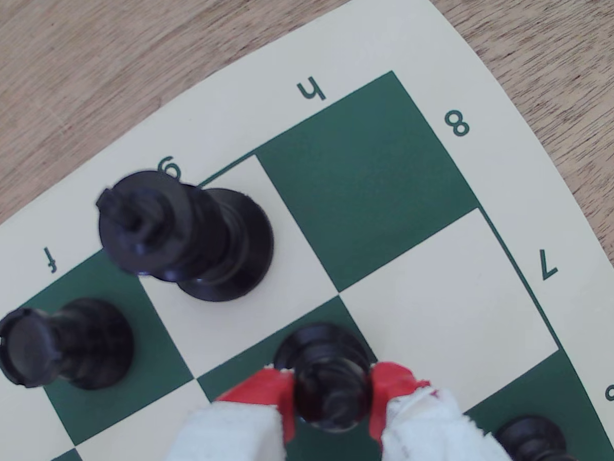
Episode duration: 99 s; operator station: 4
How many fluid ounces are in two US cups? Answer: 16 fluid ounces
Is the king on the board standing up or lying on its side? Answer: standing up
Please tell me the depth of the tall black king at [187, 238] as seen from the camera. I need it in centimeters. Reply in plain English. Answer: The camera is 9.2 cm from the tall black king at [187, 238].
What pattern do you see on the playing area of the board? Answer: It has a checkered pattern of green and white squares.
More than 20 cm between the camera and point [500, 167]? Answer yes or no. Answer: No
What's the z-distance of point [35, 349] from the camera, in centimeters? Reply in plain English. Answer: Depth: 10.9 cm.
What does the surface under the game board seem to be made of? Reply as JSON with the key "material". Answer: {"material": "wood"}
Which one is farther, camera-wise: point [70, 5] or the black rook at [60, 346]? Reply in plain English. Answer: That would be point [70, 5].
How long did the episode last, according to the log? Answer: The episode lasted 99 seconds.
